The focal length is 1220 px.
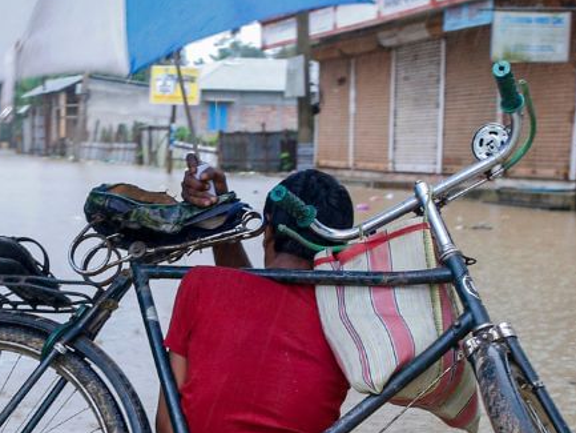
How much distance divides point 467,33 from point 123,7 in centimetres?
2174

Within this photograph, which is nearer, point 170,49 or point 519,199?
point 170,49

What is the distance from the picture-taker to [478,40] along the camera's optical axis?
2376cm

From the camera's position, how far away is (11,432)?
15.3 ft

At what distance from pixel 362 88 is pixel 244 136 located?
6.15 m

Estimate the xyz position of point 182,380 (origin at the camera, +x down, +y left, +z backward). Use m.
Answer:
(0.38, 0.24, -2.78)

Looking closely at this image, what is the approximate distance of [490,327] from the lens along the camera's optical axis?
2.49 metres

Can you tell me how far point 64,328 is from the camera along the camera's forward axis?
2833 mm

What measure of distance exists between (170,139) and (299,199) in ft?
112

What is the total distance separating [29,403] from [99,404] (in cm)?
57

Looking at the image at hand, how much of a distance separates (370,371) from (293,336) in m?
0.22

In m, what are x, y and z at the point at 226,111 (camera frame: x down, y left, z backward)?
(-4.11, 2.44, -48.15)

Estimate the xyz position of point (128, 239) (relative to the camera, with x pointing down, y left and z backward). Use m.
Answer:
(0.05, 0.37, -2.83)

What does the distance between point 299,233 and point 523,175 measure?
20009 millimetres

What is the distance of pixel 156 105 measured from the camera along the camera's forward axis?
187 ft

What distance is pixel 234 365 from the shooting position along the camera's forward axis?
273 cm

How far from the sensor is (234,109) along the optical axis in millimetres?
48176

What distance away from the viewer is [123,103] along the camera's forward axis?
57.5 m

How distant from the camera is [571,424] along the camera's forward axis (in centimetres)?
500

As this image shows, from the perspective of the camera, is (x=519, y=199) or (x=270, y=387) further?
(x=519, y=199)
